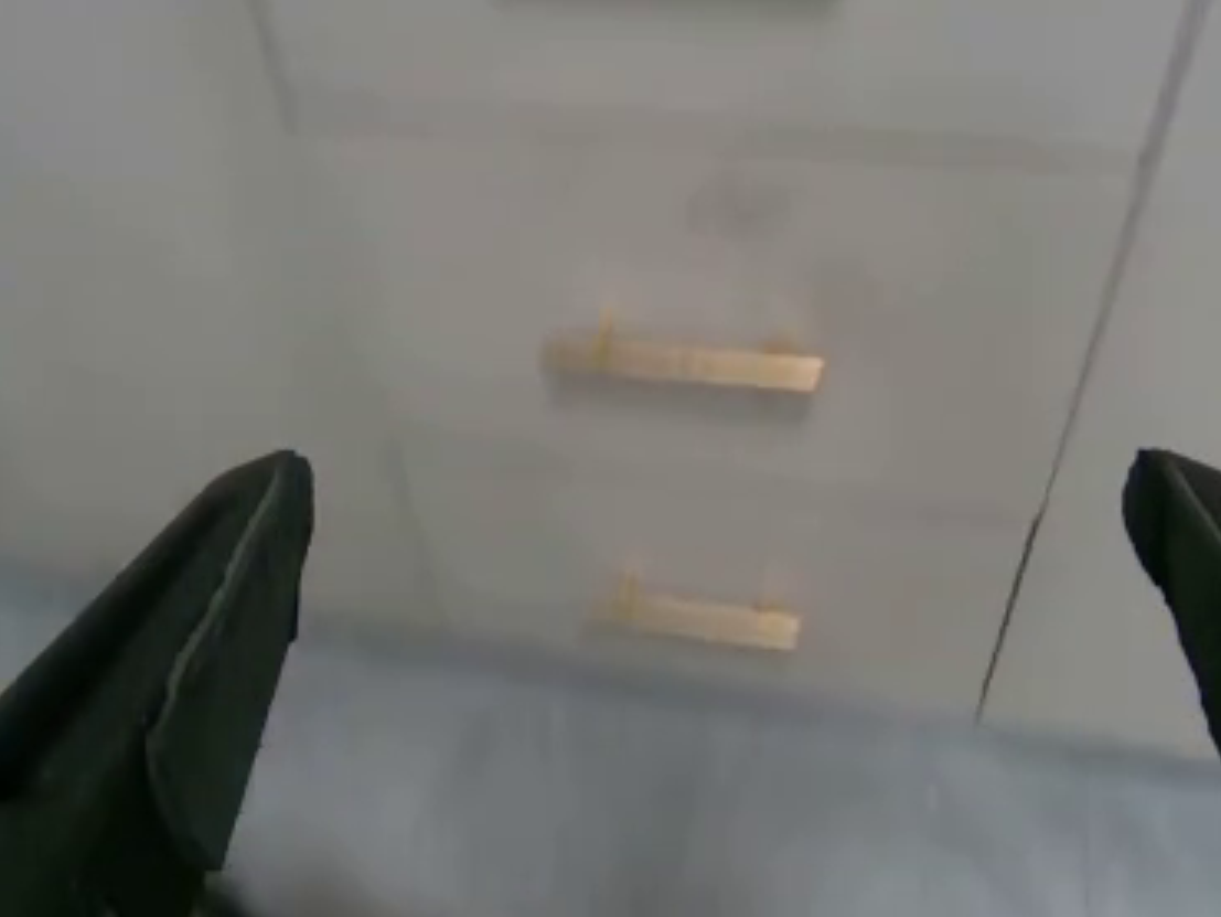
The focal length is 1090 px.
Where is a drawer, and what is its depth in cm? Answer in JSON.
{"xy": [951, 21], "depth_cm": 42.3}
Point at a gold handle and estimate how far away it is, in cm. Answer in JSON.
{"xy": [723, 624], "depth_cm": 71.4}
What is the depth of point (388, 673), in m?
0.945
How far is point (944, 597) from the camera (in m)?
0.661
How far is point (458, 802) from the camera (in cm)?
85.8
